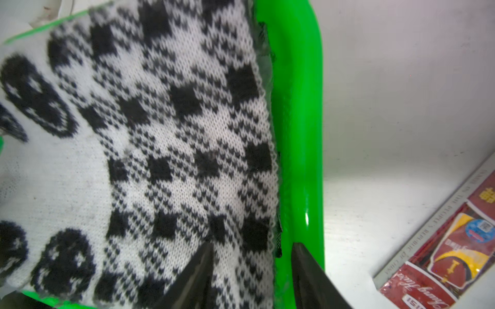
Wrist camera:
[INFO] the knit located at (138, 157) alignment move from the gripper axis: Left by 88 millimetres, then up by 24 millimetres.
[INFO] fingertips to the knit located at (138, 157) along approach axis: 59 millimetres.
